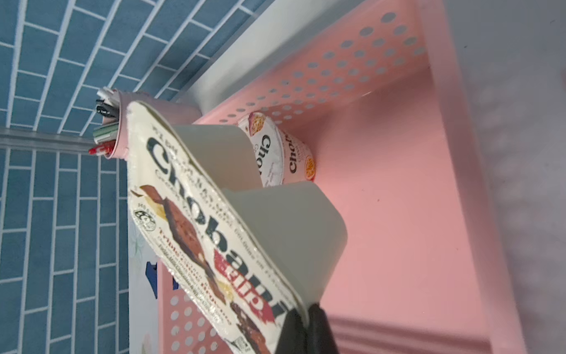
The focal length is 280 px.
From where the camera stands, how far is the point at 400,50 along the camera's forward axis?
0.181 m

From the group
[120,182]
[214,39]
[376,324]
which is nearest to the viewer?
[376,324]

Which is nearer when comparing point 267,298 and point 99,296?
point 267,298

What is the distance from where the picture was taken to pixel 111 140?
1.347 feet

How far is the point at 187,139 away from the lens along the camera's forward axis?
0.389 feet

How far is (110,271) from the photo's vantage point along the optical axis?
72.3cm

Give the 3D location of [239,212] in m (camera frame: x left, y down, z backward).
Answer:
(0.015, 0.011, -0.101)

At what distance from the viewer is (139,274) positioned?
0.635 meters

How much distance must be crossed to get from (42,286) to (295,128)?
674mm

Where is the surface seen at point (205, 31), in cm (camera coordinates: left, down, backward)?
(12.0, -21.5, -43.5)

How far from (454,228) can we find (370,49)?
0.414 feet

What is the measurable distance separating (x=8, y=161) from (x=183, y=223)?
760mm

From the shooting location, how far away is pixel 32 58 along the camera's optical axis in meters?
0.449

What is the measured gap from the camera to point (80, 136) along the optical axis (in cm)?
70.9

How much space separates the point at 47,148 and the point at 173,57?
0.423 metres

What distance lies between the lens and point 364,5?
5.97 inches

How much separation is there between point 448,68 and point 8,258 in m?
0.826

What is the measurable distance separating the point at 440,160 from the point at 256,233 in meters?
0.159

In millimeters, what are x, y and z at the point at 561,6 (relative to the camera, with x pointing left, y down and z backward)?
(-164, -94, -149)

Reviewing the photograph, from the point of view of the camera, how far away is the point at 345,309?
0.817ft

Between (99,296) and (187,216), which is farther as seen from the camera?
(99,296)

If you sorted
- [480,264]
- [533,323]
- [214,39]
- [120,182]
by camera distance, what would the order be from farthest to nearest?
1. [120,182]
2. [214,39]
3. [533,323]
4. [480,264]
